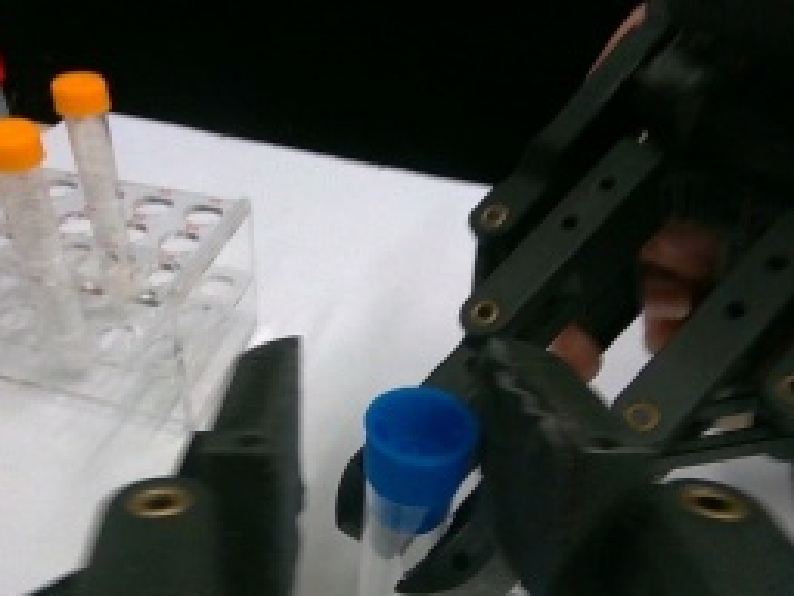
Would a student be correct in claiming the camera is closer to the blue cap seen at x=420, y=426 than to the orange cap seen at x=10, y=147?
Yes
If this picture were rotated 180 degrees, would the blue cap seen at x=420, y=426 end up to the left or right of the orange cap seen at x=10, y=147?
Left
If the blue cap seen at x=420, y=426 got shoved away from the orange cap seen at x=10, y=147, would it move to the right from the camera's view?
Yes
